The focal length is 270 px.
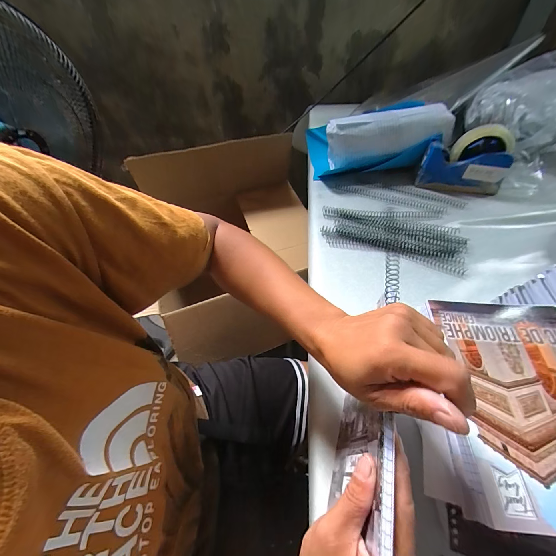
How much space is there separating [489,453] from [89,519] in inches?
11.92

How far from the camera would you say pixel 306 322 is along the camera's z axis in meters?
0.241

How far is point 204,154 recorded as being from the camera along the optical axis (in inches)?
24.35

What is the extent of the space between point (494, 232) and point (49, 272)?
63.0cm

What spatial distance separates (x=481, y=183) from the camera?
54.5 cm

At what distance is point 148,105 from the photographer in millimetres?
1033

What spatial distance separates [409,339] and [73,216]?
24.1 centimetres

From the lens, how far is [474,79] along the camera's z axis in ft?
1.874

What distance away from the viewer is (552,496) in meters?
0.205

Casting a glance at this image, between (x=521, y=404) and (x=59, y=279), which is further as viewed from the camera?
(x=521, y=404)

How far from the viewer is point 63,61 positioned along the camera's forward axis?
0.564 m

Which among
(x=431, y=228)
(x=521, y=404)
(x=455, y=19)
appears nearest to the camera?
(x=521, y=404)

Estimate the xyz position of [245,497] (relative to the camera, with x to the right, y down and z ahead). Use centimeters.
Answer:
(-4.5, 29.9, 36.4)

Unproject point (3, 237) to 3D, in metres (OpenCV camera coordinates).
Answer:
(-0.156, -0.023, 0.153)

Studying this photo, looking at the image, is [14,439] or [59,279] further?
[59,279]

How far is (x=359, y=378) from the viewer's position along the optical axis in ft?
0.590

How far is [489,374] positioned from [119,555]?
13.39 inches

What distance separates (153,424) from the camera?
24.4 centimetres

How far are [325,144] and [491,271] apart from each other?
447mm

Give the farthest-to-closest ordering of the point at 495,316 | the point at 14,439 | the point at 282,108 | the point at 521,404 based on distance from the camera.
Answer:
the point at 282,108, the point at 495,316, the point at 521,404, the point at 14,439

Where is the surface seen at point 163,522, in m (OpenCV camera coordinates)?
(-0.097, 0.207, 0.227)

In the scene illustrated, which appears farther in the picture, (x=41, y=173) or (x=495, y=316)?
(x=495, y=316)

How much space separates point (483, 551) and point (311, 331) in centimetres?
21.6
